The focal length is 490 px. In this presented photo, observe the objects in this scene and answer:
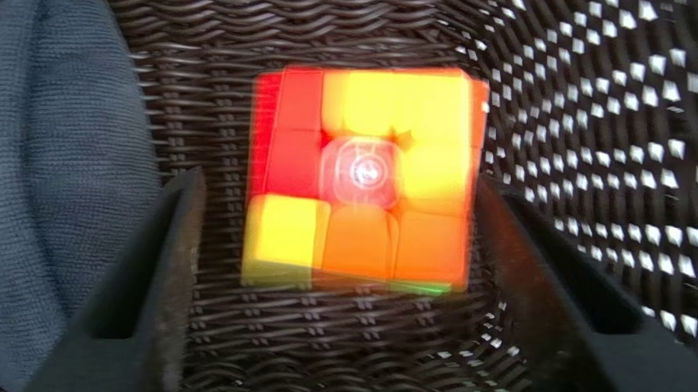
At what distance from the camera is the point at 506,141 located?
0.198 meters

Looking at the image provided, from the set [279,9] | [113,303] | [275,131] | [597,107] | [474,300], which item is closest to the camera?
[113,303]

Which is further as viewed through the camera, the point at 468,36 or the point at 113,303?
the point at 468,36

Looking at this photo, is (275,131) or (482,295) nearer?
(275,131)

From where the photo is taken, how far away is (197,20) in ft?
0.584

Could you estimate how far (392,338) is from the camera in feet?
0.637

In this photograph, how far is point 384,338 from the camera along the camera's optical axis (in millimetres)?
193

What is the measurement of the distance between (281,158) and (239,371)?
9.1 centimetres

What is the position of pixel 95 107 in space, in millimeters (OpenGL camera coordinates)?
(-73, 26, -136)

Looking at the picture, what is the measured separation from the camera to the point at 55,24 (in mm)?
132

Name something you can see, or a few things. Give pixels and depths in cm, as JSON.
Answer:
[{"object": "rolled dark grey cloth", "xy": [49, 171], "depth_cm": 12.7}, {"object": "multicoloured puzzle cube", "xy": [362, 171], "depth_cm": 13.6}]

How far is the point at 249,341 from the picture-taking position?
0.184 m

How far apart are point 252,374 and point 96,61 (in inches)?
4.66

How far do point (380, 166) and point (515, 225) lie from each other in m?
0.040

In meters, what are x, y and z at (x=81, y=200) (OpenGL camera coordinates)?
(-0.075, -0.001, -0.130)

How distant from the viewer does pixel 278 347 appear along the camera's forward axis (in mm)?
186

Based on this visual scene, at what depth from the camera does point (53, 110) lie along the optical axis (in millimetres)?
130

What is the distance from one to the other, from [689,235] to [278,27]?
0.486 ft
